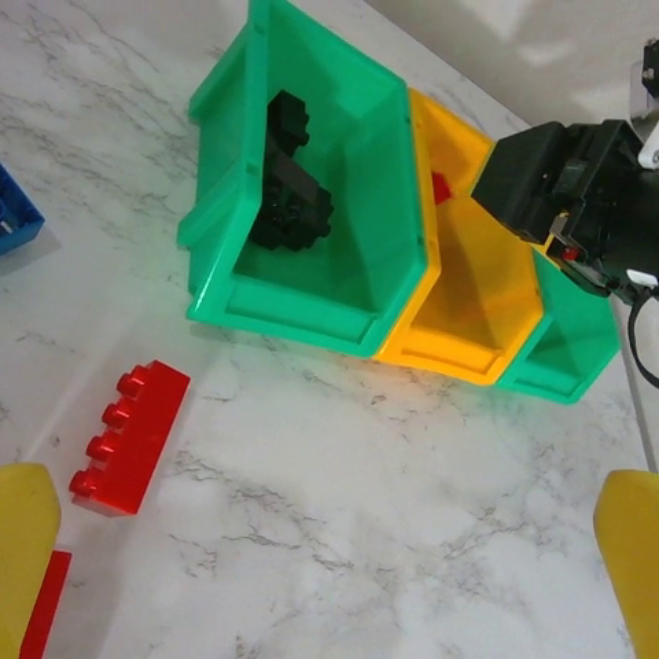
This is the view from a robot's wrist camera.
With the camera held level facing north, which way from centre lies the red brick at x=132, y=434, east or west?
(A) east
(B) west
B
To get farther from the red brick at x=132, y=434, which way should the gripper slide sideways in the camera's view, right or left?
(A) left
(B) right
B
